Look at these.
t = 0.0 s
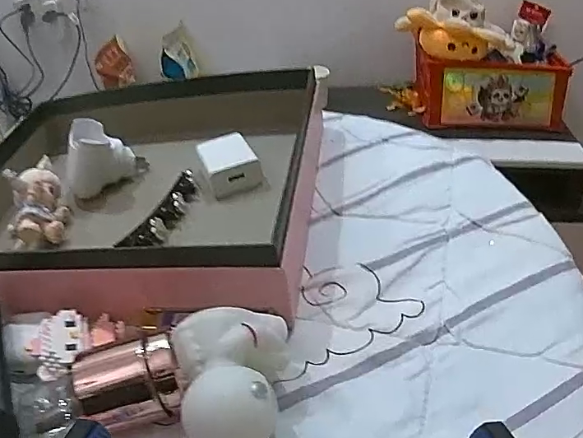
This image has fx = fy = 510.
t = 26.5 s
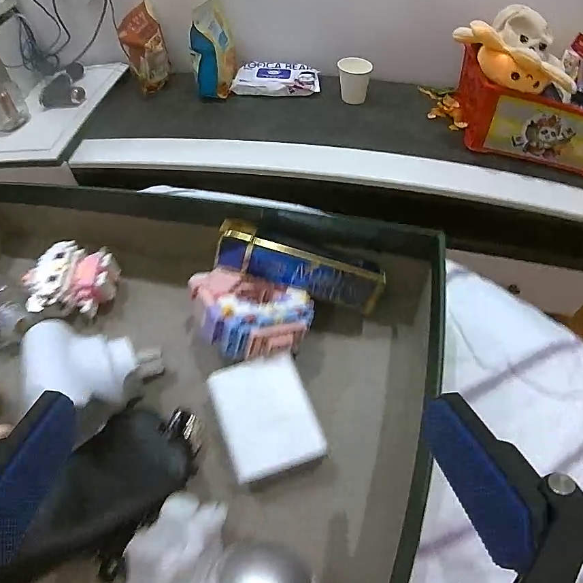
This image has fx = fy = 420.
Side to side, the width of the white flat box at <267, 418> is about 1.6 inches.
